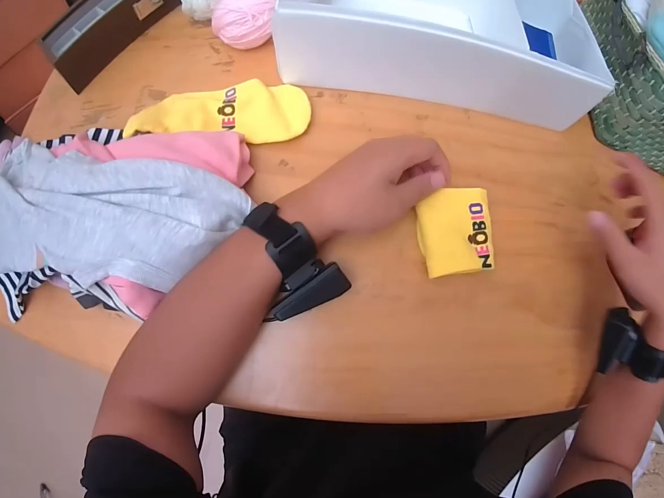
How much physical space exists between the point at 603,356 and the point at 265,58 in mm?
511

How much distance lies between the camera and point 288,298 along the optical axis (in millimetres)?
290

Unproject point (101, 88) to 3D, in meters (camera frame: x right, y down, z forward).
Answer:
(-0.326, -0.209, 0.363)

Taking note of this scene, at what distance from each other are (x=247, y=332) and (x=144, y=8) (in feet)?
1.465

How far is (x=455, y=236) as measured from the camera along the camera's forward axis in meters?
0.318

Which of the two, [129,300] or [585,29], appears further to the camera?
[585,29]

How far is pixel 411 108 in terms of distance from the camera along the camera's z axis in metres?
0.370

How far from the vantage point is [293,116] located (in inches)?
13.63

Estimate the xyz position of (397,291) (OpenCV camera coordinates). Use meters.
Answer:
(0.062, 0.041, 0.326)

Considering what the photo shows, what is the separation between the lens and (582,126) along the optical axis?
1.254 ft

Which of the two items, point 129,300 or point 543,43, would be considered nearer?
point 129,300

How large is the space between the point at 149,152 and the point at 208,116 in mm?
90

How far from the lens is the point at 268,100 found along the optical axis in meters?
0.350

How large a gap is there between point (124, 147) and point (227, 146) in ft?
0.350

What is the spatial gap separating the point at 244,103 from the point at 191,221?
0.527 ft

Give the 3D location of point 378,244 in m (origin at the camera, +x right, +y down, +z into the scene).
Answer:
(0.045, -0.004, 0.339)

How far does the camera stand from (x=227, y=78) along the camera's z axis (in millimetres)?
368

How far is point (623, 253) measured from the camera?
0.719ft

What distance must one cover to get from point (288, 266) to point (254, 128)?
165 mm

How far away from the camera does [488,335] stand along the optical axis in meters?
0.320
